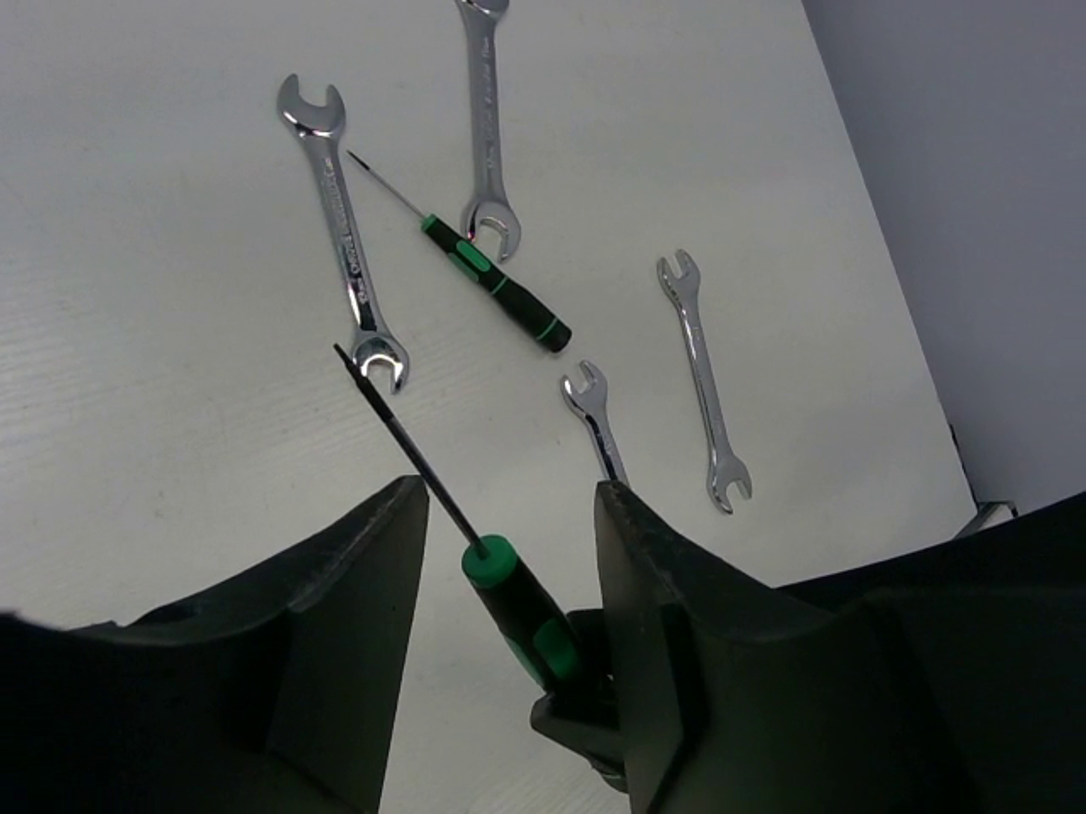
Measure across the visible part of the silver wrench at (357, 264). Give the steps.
Physical size ≈ 14.3 cm
Opposite edges: (310, 104), (395, 391)
Size in pixels = √((395 - 310)² + (391 - 104)²) = 299 px
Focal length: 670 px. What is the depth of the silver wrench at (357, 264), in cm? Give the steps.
Depth = focal length × physical size / size in pixels = 670 × 14.3 / 299 = 32.0 cm
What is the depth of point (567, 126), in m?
0.399
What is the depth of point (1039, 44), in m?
0.494
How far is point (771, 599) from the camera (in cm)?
8.0
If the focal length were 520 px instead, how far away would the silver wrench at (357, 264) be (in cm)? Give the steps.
Depth = focal length × physical size / size in pixels = 520 × 14.3 / 299 = 24.9 cm
